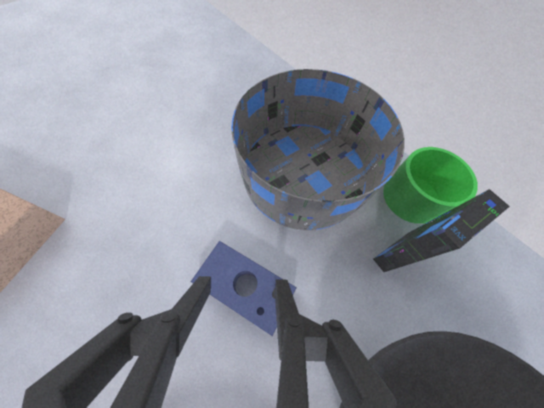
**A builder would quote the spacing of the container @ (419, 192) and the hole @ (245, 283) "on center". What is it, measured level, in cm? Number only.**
19.1

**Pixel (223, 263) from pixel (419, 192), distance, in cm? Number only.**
17.3

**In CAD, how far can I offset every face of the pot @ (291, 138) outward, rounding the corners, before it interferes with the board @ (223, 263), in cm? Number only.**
4.4

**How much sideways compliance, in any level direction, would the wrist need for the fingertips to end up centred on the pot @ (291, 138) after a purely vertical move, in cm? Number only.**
13.5

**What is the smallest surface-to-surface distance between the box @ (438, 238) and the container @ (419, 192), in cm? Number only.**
1.1

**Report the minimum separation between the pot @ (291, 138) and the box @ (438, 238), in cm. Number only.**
4.0

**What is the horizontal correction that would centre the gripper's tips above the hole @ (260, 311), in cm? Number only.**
1.6

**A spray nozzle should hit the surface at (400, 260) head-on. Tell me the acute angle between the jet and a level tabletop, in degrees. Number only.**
0

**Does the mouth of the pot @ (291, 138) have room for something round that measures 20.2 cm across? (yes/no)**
no

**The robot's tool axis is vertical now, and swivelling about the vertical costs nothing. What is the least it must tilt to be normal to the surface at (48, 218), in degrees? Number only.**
90

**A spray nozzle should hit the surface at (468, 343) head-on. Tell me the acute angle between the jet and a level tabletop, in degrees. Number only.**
18

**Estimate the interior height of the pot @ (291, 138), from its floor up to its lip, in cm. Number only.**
6.8

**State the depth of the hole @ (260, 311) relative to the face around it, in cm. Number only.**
0.5

